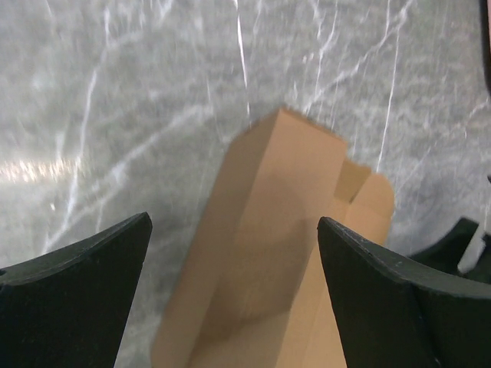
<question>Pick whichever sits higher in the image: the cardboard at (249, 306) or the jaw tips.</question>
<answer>the jaw tips</answer>
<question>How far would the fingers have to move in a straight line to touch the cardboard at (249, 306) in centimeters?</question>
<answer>roughly 4.5 cm</answer>
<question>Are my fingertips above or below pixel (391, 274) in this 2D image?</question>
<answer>above</answer>
